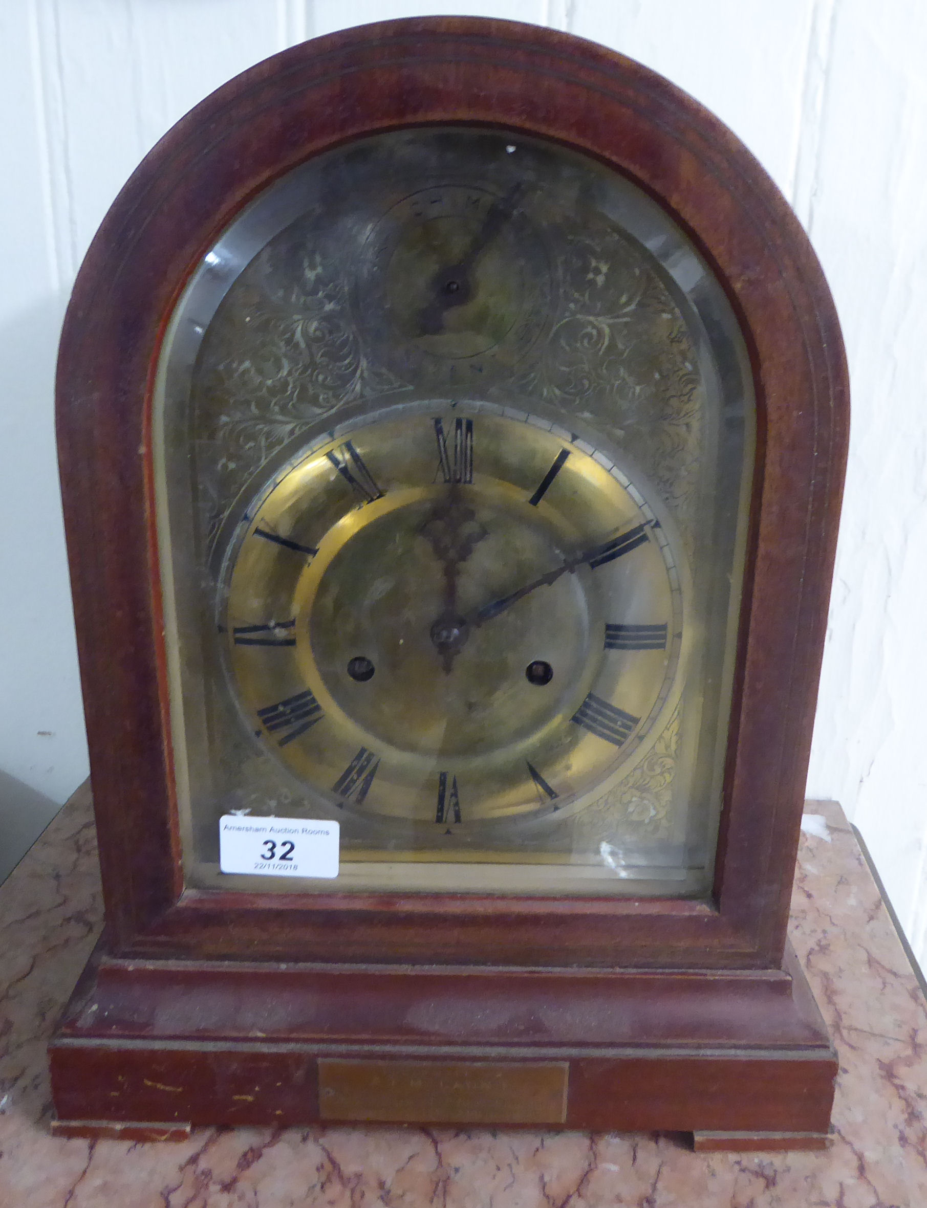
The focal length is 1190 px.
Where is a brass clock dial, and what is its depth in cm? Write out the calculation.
Position in the image: (457, 520)
Endpoints: (427, 133), (481, 888)
Size in the image = sqrt((481 - 427)**2 + (888 - 133)**2) = 757 px
True size ~ 24.4 cm
Depth = focal length * true size / size in the image = 1190 * 24.4 / 757 = 38.4 cm
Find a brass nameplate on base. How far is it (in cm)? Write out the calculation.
Position in the image: (443, 1092)
Endpoints: (319, 1090), (566, 1095)
Size in the image = sqrt((566 - 319)**2 + (1095 - 1090)**2) = 247 px
True size ~ 8.2 cm
Depth = focal length * true size / size in the image = 1190 * 8.2 / 247 = 39.5 cm
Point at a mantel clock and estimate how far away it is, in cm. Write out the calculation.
Position in the image: (449, 601)
Endpoints: (449, 18), (449, 1118)
Size in the image = 1118 - 18 = 1100 px
True size ~ 35.6 cm
Depth = focal length * true size / size in the image = 1190 * 35.6 / 1100 = 38.5 cm
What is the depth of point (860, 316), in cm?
52.8
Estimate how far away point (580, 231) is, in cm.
36.4
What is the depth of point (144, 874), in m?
0.394
